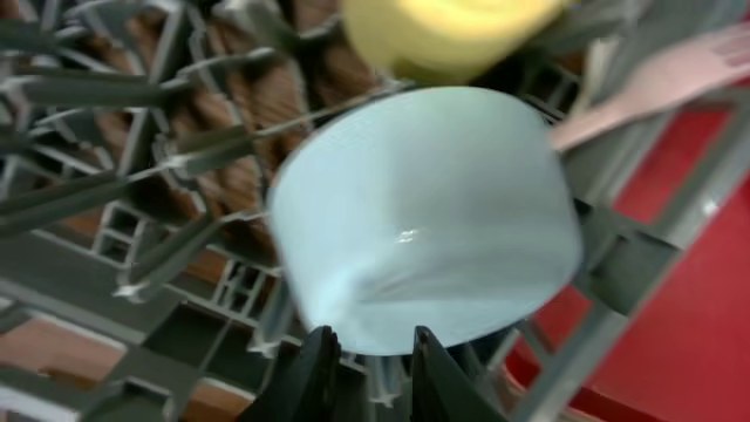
(1) Which of the yellow cup @ (445, 28) or the pegs leaves more empty space between itself and the bottom of the image?
a. the pegs
b. the yellow cup
Solution: b.
(2) Would the pegs lead if the yellow cup @ (445, 28) and the pegs got reeled in toward the camera together?
a. yes
b. no
Solution: b.
